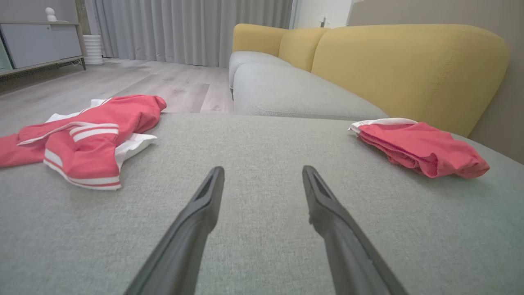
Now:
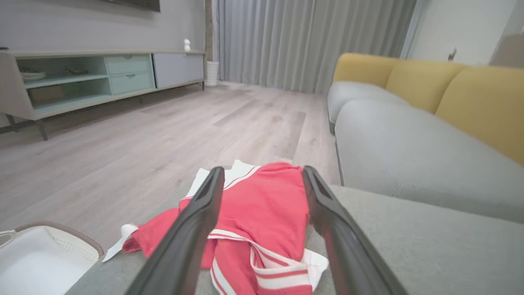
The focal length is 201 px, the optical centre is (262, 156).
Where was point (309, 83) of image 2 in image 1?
[211, 57]
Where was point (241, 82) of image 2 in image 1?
[135, 59]
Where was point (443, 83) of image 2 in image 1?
[313, 45]
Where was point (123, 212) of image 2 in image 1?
out of view
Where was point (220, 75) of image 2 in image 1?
[106, 51]
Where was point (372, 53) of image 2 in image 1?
[265, 25]
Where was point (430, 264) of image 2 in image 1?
[244, 133]
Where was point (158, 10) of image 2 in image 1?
out of view
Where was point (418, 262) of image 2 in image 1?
[236, 133]
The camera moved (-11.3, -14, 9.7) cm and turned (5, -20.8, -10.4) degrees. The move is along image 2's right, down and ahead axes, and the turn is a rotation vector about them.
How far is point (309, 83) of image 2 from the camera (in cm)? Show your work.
In image 1: (211, 57)
Lens distortion: small
With the camera's turn undone = (211, 57) rotated by (-5, 20.8, 10.4) degrees = (302, 78)
Disparity in x = 302 - 309 = -7 px, too small to triangulate
Estimated depth ≈ 348.2 cm
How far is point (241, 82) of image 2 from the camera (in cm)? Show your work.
In image 1: (135, 59)
Lens distortion: small
With the camera's turn undone = (135, 59) rotated by (-5, 20.8, 10.4) degrees = (238, 78)
Disparity in y = 78 - 82 = -4 px, too small to triangulate
Estimated depth ≈ 378.3 cm
